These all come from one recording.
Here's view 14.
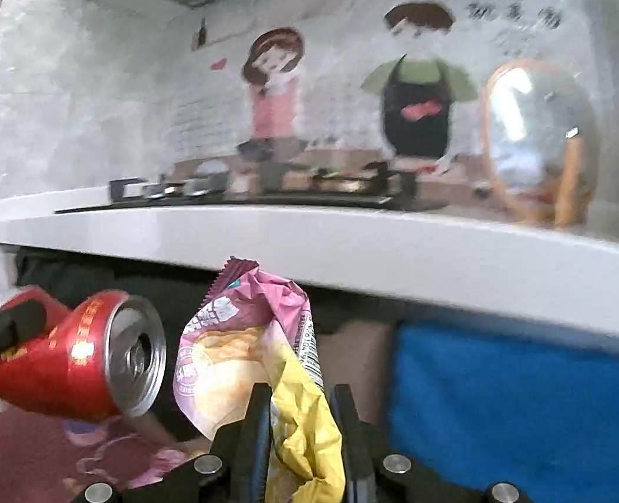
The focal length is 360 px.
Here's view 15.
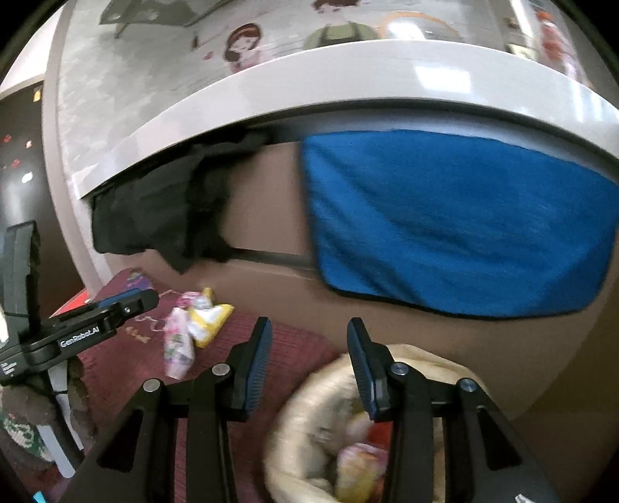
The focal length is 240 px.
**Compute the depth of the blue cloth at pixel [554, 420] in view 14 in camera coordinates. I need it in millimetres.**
191

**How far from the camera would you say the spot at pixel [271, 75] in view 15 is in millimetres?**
158

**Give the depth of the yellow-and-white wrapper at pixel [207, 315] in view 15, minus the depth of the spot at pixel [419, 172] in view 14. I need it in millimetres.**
-445

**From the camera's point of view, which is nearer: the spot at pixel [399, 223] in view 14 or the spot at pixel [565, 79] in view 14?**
spot at pixel [399, 223] in view 14

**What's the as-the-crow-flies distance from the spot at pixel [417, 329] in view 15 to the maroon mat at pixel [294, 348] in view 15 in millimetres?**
163

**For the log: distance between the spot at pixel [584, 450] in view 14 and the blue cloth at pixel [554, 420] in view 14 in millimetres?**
42

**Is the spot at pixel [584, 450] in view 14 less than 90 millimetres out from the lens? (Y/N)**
N

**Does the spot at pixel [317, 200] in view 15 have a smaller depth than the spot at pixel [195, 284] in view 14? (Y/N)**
Y

